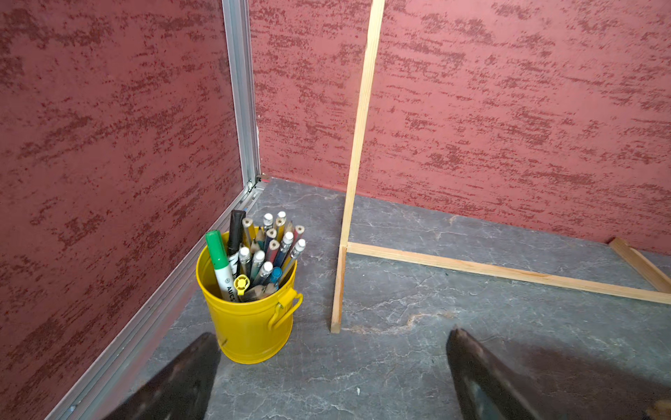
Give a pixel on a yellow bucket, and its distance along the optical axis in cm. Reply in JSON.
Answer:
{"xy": [250, 319], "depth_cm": 21.3}

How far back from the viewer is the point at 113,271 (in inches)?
11.42

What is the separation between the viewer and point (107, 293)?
28.8 cm

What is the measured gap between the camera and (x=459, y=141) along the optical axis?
466 millimetres

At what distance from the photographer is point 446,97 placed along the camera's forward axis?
42.8 cm

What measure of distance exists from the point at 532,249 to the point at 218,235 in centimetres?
57.6

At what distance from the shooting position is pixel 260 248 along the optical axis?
18.4 centimetres

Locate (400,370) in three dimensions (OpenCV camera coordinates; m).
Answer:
(0.081, 0.181, 0.282)

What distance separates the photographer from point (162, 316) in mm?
305

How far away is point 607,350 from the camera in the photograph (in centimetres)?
33.4

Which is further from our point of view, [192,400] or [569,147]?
[569,147]

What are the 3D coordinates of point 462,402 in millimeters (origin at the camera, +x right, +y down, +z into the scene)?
(47, 66, 85)

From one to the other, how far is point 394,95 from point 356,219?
23.3 centimetres

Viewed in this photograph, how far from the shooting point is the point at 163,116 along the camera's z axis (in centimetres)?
32.0

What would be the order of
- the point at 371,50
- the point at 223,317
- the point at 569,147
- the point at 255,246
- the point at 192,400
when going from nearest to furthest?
the point at 192,400 → the point at 255,246 → the point at 223,317 → the point at 371,50 → the point at 569,147

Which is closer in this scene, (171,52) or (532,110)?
(171,52)

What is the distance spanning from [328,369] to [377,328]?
0.269 ft

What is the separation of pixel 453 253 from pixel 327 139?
334mm
